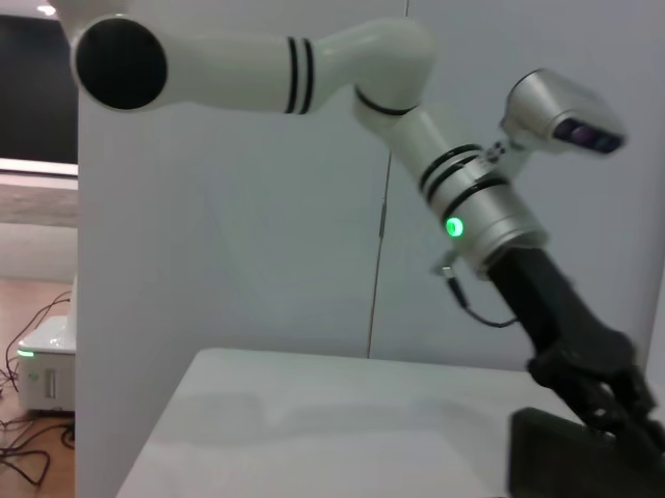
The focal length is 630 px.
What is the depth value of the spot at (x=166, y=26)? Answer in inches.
28.6 inches
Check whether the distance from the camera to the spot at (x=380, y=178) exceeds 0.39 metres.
yep
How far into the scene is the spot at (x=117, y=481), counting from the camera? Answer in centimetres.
84.3 centimetres
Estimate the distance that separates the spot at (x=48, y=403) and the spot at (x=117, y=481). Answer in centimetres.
114.8 centimetres
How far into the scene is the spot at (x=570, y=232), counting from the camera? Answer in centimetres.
80.0 centimetres
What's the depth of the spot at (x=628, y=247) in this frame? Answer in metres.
0.806 metres
